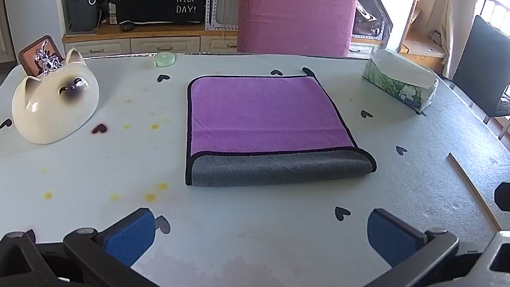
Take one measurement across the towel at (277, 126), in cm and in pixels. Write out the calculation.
Physical size ~ 30.1 cm
Edge pixels: (186, 134), (344, 121)
Size in pixels = sqrt((344 - 186)**2 + (134 - 121)**2) = 159 px
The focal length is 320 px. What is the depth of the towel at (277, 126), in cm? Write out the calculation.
Depth = focal length * physical size / size in pixels = 320 * 30.1 / 159 = 60.6 cm
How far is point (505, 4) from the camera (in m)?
2.03
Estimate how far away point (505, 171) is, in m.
0.57
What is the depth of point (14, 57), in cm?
183.6
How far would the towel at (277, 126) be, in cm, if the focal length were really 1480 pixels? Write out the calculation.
Depth = focal length * physical size / size in pixels = 1480 * 30.1 / 159 = 280.2 cm
